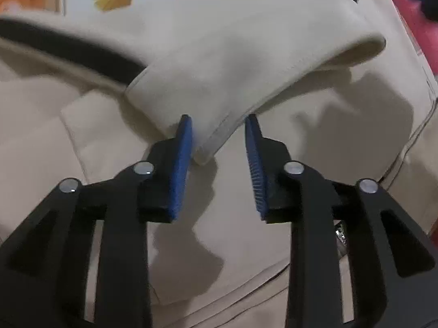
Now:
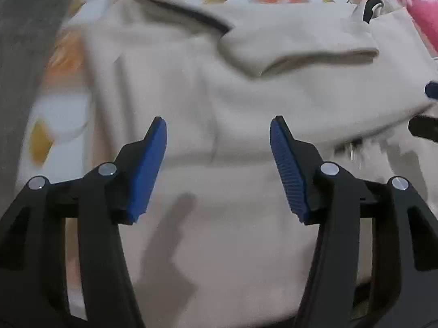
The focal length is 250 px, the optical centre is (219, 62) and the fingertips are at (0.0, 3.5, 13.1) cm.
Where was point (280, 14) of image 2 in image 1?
[223, 19]
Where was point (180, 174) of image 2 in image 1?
out of view
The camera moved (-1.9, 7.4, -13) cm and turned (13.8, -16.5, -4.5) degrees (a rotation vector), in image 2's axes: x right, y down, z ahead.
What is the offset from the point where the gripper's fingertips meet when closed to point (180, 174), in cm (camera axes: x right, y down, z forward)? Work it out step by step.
Same point in image 1: out of view, so can't triangulate
Estimated depth ≈ 17.0 cm
Right of the camera ≈ -2.8 cm
Down from the camera ≈ 8.4 cm
From the fingertips = (right, down, depth) - fingertips = (-2.8, 8.4, 17.0) - (0.0, 3.5, 13.1) = (-2.8, 4.9, 3.9) cm
Between the fingers? no
